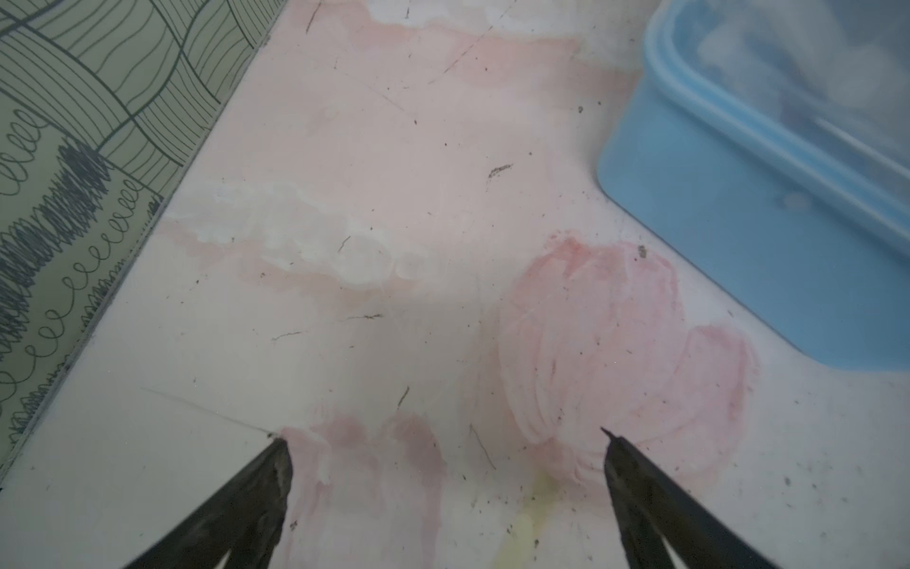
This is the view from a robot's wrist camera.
In gripper coordinates, the offset from the fingertips to the pale-blue box @ (738, 236) is 113 millimetres to the right, 45 millimetres up and 54 millimetres forward.
